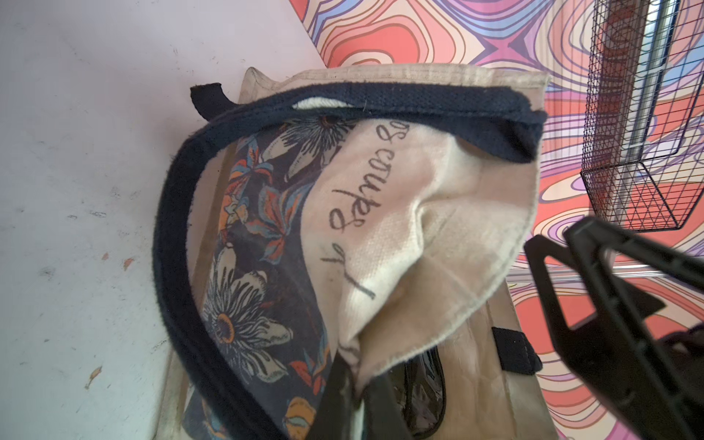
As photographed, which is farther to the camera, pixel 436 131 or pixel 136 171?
pixel 136 171

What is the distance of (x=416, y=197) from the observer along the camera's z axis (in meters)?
0.09

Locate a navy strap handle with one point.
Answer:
(171, 228)

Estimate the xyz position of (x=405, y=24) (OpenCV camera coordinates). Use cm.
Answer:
(8.9, -30.4, 41.5)

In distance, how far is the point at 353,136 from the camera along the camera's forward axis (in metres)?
0.12

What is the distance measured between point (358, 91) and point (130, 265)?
18.9 cm

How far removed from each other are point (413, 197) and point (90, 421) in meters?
0.22

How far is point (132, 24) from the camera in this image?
0.649 ft

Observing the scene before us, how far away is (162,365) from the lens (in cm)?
17.7

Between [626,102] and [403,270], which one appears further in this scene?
[626,102]

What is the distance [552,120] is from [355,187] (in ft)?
1.87

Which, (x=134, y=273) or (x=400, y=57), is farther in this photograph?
(x=400, y=57)

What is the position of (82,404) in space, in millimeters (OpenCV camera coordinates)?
(-157, 103, 143)

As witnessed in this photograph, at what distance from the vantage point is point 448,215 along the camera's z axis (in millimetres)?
91

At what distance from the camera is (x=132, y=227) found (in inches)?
6.92

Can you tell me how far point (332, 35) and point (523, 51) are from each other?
329 millimetres

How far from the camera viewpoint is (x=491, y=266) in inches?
3.18

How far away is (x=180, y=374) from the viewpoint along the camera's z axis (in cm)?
18.3
